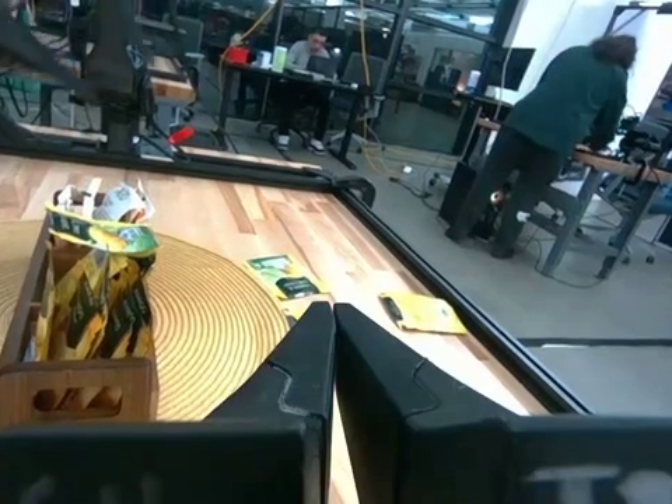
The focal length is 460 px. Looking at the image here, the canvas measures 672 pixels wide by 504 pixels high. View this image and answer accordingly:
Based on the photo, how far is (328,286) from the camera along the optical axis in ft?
1.631

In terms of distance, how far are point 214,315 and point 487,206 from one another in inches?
131.93

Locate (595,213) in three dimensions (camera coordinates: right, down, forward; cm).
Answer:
(199.2, -29.7, 366.3)

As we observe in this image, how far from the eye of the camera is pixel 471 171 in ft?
11.719

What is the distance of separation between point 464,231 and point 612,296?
105.6 cm

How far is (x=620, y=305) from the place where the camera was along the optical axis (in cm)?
311.8

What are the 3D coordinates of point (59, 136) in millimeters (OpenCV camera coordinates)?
(-429, -179, 667)

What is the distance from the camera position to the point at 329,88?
415.1 cm

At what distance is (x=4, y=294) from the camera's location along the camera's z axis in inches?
13.25

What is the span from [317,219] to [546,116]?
8.128 feet

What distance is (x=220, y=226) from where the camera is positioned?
570 millimetres

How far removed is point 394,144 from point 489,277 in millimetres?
2518

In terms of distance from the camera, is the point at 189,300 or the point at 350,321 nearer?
the point at 350,321

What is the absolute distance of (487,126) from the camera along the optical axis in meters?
3.692

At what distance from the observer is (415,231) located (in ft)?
11.211

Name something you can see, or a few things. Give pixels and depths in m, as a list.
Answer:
- person (552, 128): 2.698 m

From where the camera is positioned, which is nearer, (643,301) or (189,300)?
(189,300)

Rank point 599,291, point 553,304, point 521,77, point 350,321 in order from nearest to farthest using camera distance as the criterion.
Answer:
point 350,321, point 553,304, point 599,291, point 521,77
